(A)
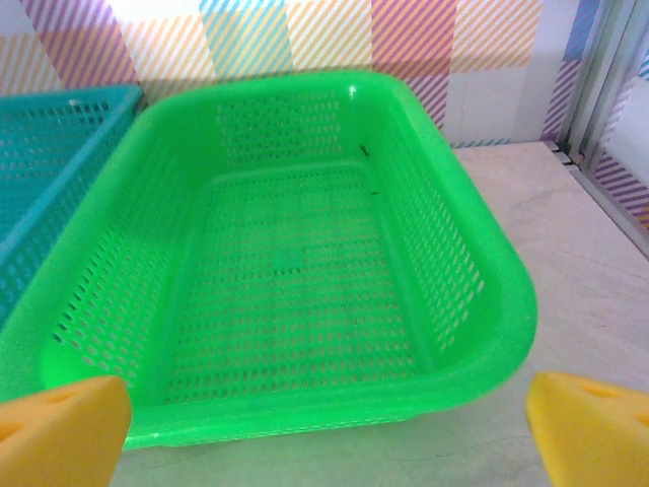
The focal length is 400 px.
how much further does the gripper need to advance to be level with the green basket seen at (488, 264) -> 4.6 inches
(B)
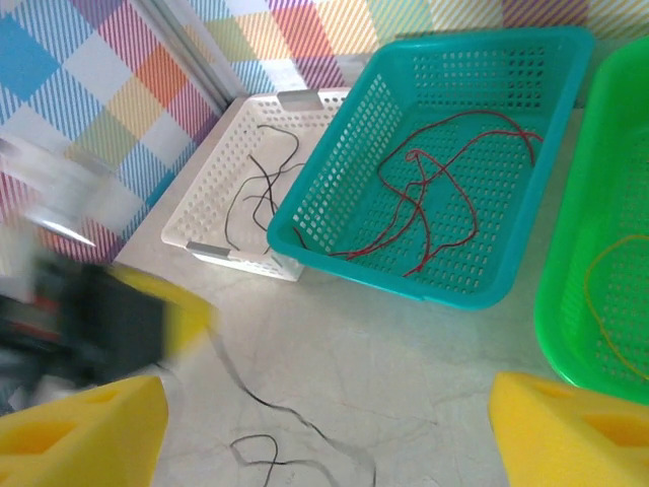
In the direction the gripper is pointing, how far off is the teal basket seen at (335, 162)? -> 17.1 inches
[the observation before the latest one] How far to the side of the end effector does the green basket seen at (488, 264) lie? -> Right: 3.4 inches
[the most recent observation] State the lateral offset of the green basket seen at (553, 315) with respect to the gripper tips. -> Right: 6.9 inches
